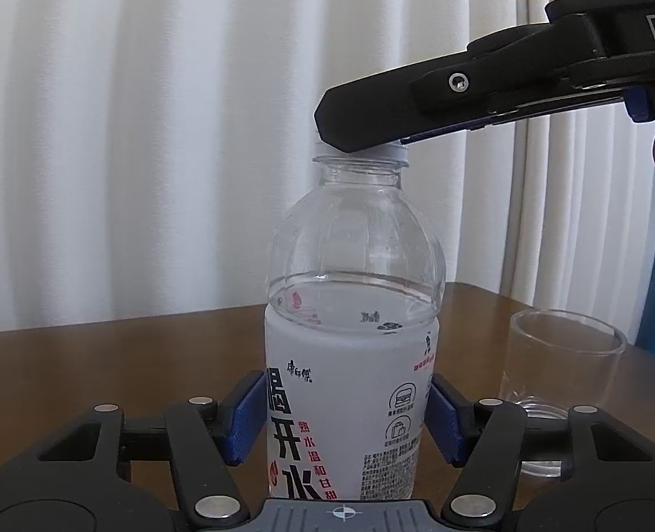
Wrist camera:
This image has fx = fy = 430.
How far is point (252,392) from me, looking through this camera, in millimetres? 124 mm
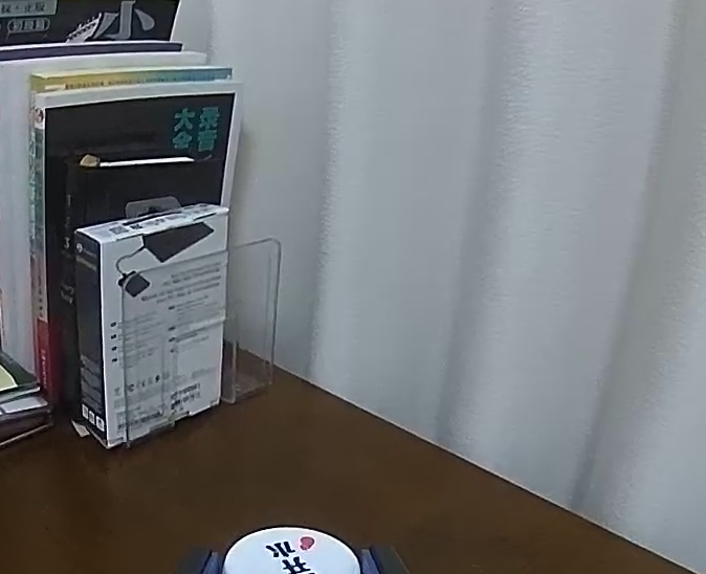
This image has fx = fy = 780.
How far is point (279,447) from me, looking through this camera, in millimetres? 531 mm
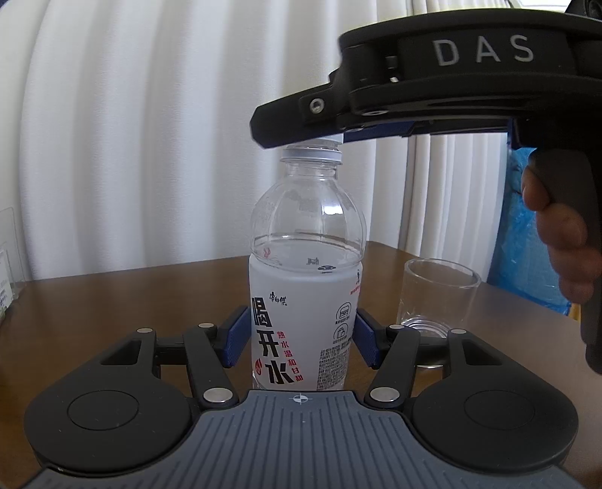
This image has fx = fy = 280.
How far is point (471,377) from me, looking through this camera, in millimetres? 63 mm
